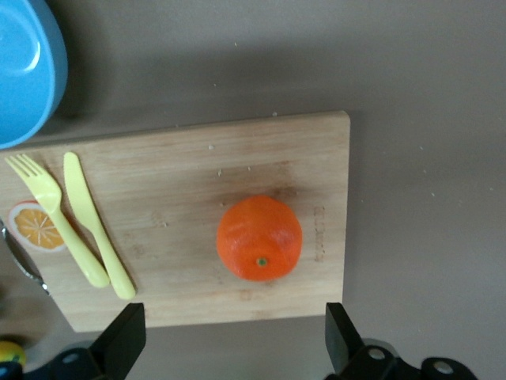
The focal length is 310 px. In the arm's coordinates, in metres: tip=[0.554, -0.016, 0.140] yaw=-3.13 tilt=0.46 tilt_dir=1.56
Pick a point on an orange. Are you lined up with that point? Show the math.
Orange: pixel (260, 238)
Spot straight below the gripper: (243, 203)
Error right in the picture ≈ 0.014 m
Error up in the picture ≈ -0.013 m
Picture right, in the arm's axes = (cos(yaw), sin(yaw)) = (cos(-3.13), sin(-3.13)) = (-1.000, -0.012)
Picture up, in the arm's axes = (-sin(yaw), cos(yaw)) = (0.012, -1.000)
Move = error right · picture right + error up · picture up = 0.014 · (-1.000, -0.012) + (-0.013) · (0.012, -1.000) = (-0.014, 0.013) m
New position = tip + move = (0.554, -0.016) + (-0.014, 0.013) = (0.540, -0.003) m
Length of the move = √((-0.014)² + 0.013²) = 0.019 m
Lined up (within 0.02 m)? 0.019 < 0.02, so yes
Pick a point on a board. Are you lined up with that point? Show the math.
Board: pixel (175, 182)
Spot straight below the gripper: (243, 203)
Error right in the picture ≈ -0.061 m
Error up in the picture ≈ 0.007 m
Picture right, in the arm's axes = (cos(yaw), sin(yaw)) = (cos(-3.13), sin(-3.13)) = (-1.000, -0.012)
Picture up, in the arm's axes = (-sin(yaw), cos(yaw)) = (0.012, -1.000)
Move = error right · picture right + error up · picture up = -0.061 · (-1.000, -0.012) + 0.007 · (0.012, -1.000) = (0.061, -0.006) m
New position = tip + move = (0.554, -0.016) + (0.061, -0.006) = (0.615, -0.022) m
Length of the move = √(0.061² + (-0.006)²) = 0.061 m
Lined up (within 0.02 m)? 0.061 ≥ 0.02, so no
